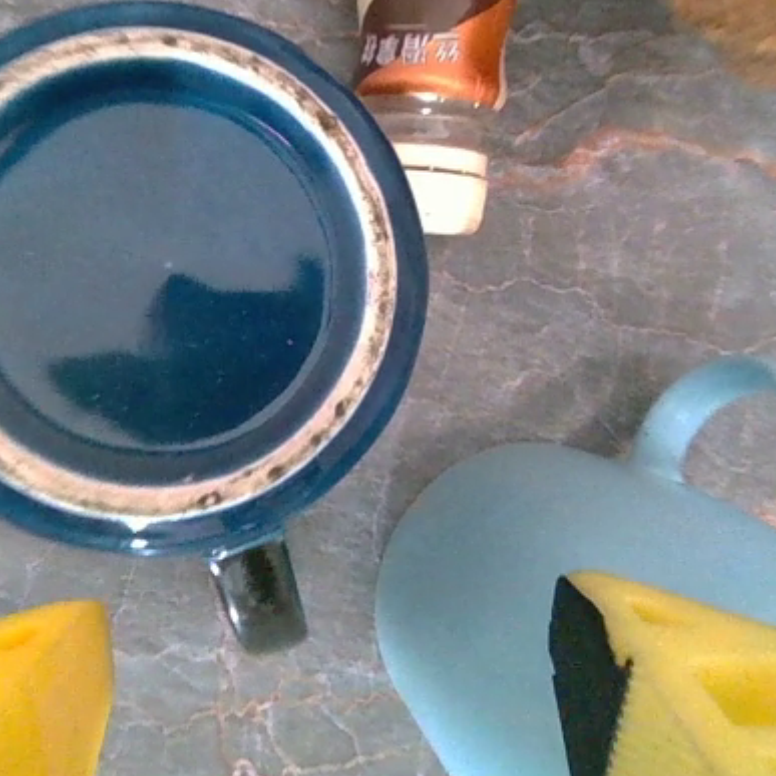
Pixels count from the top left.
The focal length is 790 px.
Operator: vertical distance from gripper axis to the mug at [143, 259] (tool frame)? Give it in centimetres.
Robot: Up by 3.2 cm
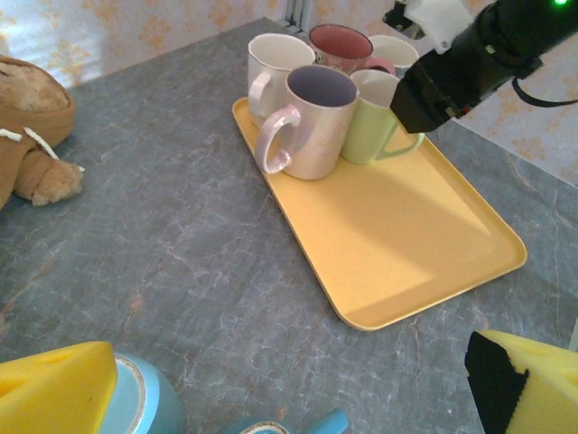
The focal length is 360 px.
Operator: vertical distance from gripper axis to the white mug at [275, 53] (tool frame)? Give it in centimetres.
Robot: Up by 6.3 cm
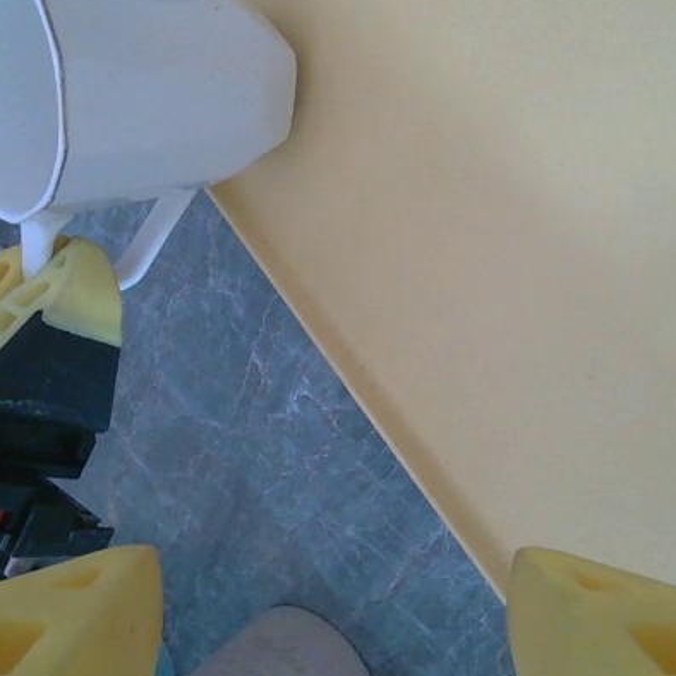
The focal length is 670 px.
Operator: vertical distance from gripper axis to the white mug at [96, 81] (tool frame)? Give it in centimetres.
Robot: Up by 5.2 cm
